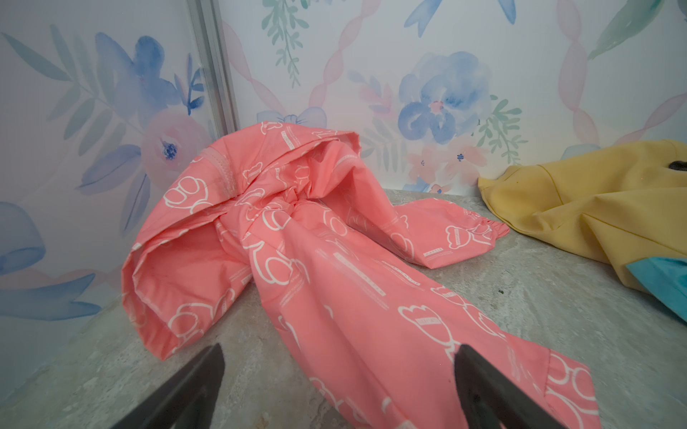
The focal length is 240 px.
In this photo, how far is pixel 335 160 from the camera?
11.36 inches

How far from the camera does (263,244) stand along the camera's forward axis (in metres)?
0.191

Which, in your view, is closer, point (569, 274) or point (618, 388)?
point (618, 388)

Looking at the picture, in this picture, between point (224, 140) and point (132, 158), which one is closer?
point (224, 140)

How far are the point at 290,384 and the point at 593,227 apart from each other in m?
0.384

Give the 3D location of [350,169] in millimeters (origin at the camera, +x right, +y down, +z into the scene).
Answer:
(12, -50, 261)

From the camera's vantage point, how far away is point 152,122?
0.338m

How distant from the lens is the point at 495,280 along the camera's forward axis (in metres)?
0.284

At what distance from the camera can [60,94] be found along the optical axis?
236 millimetres

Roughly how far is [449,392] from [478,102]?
1.428ft

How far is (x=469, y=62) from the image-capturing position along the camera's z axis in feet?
1.259

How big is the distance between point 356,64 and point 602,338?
45.4 centimetres

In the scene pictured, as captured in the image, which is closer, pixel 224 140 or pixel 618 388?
pixel 618 388

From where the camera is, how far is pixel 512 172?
426 mm

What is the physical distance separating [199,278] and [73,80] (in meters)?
0.235

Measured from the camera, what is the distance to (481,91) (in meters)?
0.400

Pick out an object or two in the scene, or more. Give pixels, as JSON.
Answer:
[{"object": "cloth", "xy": [334, 260]}]

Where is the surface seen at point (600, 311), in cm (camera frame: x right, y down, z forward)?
(27.5, 9.1, 25.1)
